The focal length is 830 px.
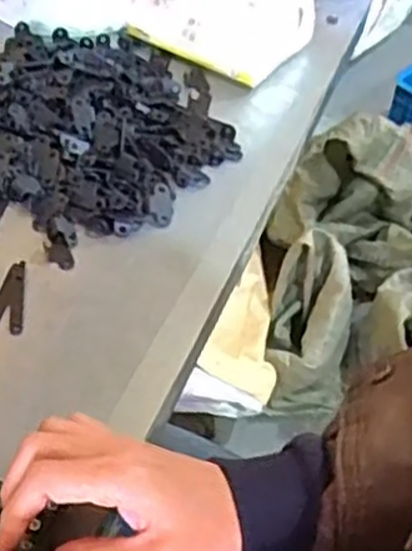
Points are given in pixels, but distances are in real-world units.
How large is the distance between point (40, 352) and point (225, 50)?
0.945 feet

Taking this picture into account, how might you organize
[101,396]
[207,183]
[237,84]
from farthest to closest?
[237,84], [207,183], [101,396]

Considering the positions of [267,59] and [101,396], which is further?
[267,59]

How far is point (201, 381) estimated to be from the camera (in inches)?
50.40

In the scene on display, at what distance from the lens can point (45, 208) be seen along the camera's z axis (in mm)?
539

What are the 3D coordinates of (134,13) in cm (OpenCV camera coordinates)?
(-5.8, -20.6, 66.4)

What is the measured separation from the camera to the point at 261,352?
1.36m

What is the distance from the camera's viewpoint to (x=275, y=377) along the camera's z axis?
1.36 metres

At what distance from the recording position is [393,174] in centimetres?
151.2

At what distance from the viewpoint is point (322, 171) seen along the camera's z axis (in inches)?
58.97

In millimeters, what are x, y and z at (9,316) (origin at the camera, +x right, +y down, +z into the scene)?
(-116, 24, 481)

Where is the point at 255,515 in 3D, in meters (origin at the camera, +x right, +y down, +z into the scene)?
(0.022, 0.110, 0.380)

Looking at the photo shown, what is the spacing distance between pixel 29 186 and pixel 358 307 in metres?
1.04

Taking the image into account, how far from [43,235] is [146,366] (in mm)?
115

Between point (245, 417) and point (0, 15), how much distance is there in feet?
2.74

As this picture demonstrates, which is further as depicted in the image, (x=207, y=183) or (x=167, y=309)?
(x=207, y=183)

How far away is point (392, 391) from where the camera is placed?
0.41 meters

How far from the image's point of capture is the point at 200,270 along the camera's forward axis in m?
0.51

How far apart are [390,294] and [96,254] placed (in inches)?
35.90

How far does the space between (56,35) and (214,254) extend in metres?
0.27

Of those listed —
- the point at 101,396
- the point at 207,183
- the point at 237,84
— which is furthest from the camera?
the point at 237,84

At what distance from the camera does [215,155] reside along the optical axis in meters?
0.59

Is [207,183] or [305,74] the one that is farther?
[305,74]
